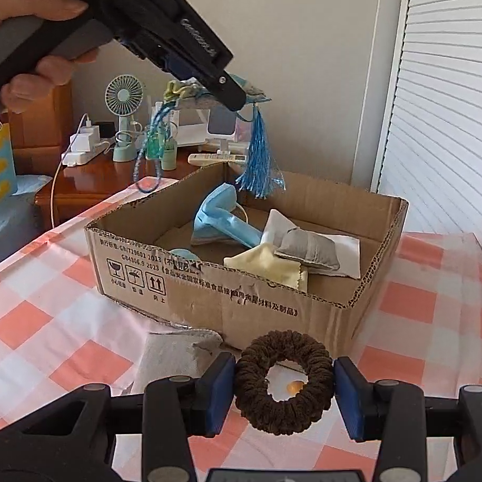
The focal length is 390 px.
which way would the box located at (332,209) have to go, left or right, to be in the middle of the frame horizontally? left
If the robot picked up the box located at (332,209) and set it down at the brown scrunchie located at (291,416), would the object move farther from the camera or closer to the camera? closer
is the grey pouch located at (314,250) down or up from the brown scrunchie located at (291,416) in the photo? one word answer up
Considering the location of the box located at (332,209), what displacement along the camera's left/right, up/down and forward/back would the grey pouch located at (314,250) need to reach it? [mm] right: 31 mm, up: 58 mm, forward: 107 mm
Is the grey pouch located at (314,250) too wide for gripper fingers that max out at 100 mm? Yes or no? no
